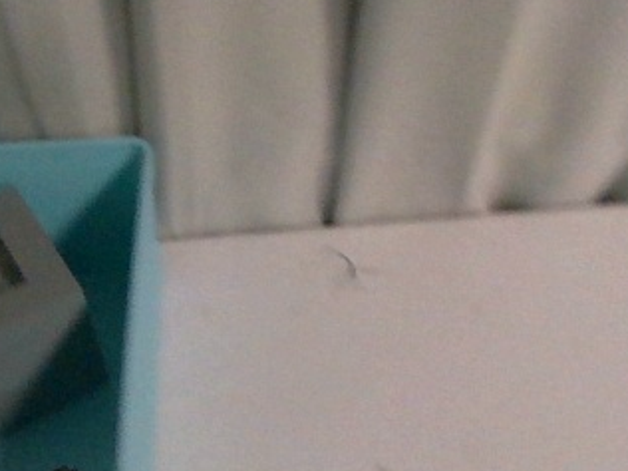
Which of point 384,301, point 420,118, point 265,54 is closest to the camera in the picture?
point 265,54

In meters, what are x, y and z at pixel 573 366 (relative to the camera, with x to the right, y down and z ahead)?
(0.150, 0.077, 0.456)

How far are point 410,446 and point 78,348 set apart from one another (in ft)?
0.594

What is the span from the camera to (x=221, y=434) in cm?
41.8

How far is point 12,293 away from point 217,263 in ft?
0.503

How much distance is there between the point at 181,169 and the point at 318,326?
121 mm

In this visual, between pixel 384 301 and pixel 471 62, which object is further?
pixel 384 301

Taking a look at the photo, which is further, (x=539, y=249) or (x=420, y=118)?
(x=539, y=249)

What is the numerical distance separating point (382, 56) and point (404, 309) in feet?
0.504

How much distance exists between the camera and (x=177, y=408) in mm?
428

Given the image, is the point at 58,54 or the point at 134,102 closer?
the point at 58,54

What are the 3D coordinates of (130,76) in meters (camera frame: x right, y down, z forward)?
(-0.094, -0.081, 0.411)

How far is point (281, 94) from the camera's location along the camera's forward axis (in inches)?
17.05

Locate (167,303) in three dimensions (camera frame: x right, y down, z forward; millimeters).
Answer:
(-88, 41, 476)

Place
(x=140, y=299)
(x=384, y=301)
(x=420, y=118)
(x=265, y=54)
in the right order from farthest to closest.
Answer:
1. (x=384, y=301)
2. (x=420, y=118)
3. (x=265, y=54)
4. (x=140, y=299)

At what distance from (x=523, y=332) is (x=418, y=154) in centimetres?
12.4

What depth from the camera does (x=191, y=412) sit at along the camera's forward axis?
42.7cm

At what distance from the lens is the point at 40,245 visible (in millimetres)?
393

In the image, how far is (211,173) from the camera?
0.465 meters

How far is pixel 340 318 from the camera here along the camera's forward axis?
0.474 m

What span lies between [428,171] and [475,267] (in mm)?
69

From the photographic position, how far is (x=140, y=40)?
387 mm

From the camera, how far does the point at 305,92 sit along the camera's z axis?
0.436 metres
